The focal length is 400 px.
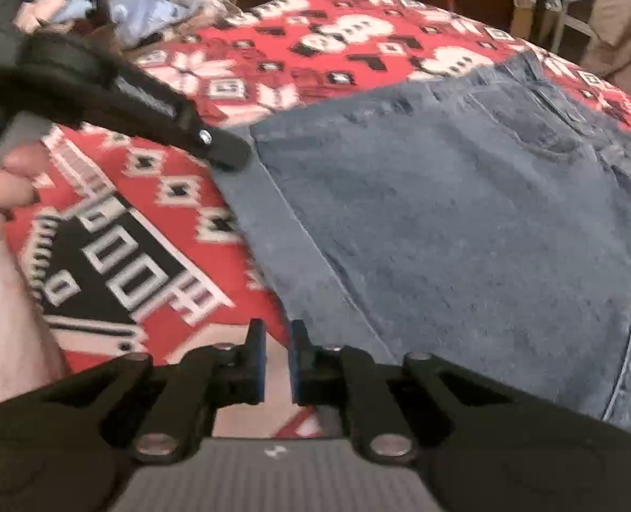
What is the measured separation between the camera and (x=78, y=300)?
0.614 ft

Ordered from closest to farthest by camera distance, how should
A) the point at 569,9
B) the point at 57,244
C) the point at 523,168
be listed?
the point at 57,244 < the point at 523,168 < the point at 569,9

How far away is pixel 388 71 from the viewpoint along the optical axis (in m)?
0.33

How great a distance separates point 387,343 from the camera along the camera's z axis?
172mm

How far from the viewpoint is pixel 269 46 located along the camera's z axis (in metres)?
0.36

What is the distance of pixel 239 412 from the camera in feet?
0.51

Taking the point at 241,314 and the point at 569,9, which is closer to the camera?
the point at 241,314

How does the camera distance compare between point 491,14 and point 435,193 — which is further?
point 491,14

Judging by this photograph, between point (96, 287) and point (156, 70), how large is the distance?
10.04 inches

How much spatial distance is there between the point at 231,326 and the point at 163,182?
0.379 ft

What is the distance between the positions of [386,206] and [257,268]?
0.265 ft

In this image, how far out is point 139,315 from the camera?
0.18 metres

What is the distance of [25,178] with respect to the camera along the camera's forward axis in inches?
5.62

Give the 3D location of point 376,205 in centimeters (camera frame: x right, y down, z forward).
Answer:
(3.5, -2.8, 22.4)

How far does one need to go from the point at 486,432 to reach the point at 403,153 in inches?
8.52

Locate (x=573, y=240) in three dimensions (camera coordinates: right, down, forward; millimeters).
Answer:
(156, -6, 203)

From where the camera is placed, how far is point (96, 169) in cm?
25.1

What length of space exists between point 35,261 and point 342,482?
0.759ft

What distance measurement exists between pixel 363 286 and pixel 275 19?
0.38m

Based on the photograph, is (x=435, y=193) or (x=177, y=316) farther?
(x=435, y=193)

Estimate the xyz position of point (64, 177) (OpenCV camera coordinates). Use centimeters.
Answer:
(-18.3, -5.7, 24.7)

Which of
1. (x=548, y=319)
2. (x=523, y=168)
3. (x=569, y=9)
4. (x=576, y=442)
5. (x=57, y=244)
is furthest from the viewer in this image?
(x=569, y=9)

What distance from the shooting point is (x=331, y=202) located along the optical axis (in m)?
0.23
